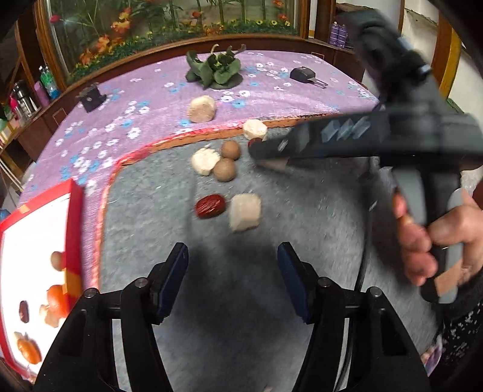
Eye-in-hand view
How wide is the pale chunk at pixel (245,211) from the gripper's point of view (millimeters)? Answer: 26 millimeters
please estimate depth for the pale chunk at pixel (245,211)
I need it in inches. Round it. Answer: 5 inches
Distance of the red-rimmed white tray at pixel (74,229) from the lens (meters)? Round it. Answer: 0.15 meters
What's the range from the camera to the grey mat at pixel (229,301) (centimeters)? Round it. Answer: 12 centimeters
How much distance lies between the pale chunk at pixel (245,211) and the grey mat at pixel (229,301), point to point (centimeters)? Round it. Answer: 7 centimeters
